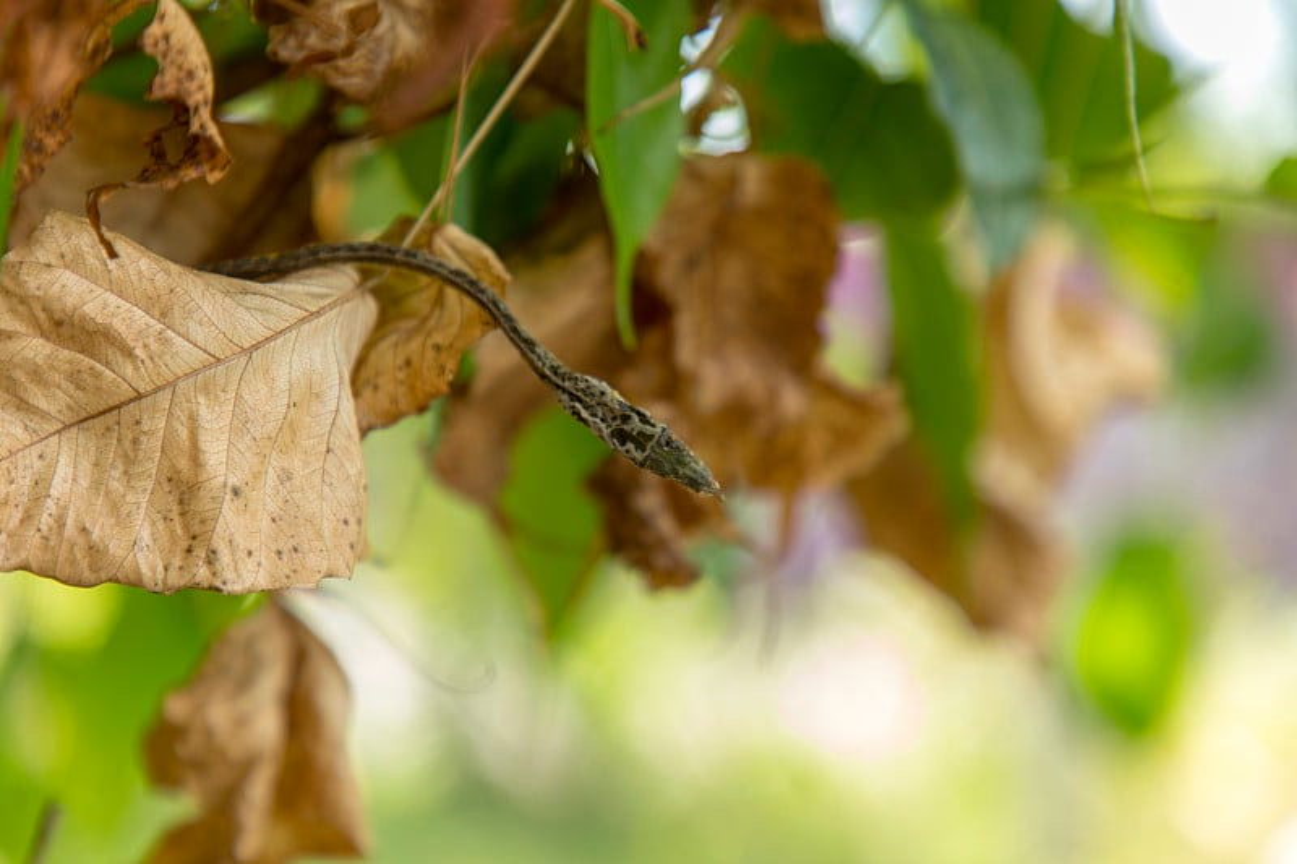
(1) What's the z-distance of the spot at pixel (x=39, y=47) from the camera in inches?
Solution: 8.0
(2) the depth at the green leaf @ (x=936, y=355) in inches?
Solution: 13.4
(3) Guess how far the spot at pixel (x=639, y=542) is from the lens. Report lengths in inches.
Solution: 10.8
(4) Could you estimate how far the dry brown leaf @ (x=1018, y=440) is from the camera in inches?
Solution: 14.1
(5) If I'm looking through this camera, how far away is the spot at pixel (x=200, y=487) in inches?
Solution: 8.1
